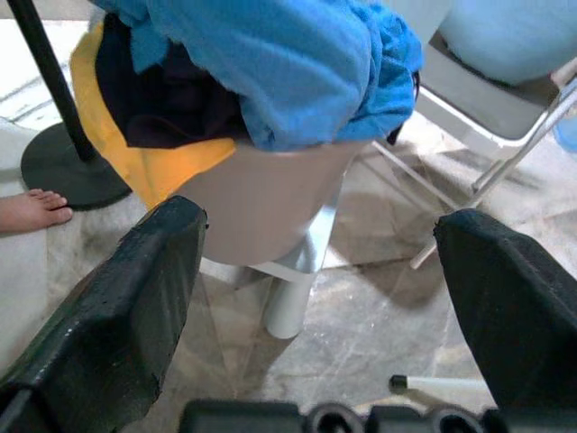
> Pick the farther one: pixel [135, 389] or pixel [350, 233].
As for pixel [135, 389] and pixel [350, 233], the farther away is pixel [350, 233].
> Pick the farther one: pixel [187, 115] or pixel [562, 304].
As for pixel [187, 115] and pixel [562, 304], the farther away is pixel [187, 115].
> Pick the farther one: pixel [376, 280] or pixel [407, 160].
As for pixel [376, 280] and pixel [407, 160], the farther away is pixel [407, 160].
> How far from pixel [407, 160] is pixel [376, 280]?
The distance separating pixel [376, 280] and pixel [407, 160] is roughly 454 millimeters.
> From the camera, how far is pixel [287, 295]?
The picture puts pixel [287, 295] at a depth of 688 millimeters.
